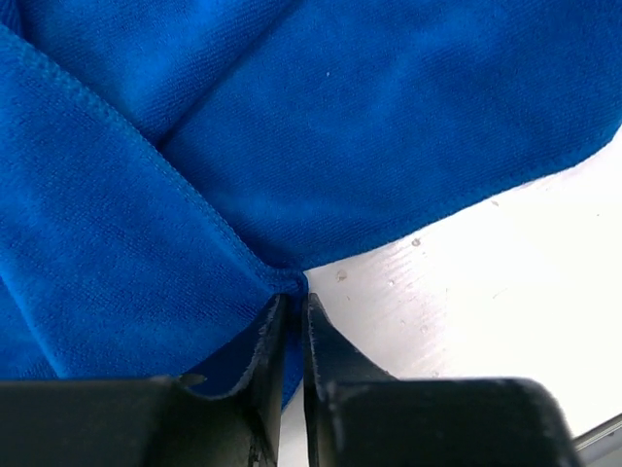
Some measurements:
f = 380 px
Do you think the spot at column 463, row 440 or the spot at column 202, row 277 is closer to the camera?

The spot at column 463, row 440

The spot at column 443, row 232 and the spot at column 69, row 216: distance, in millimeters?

Around 136 mm

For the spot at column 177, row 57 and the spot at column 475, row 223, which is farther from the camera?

The spot at column 475, row 223

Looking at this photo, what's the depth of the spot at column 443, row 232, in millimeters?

Around 145 mm

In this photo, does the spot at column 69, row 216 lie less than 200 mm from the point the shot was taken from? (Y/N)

Y

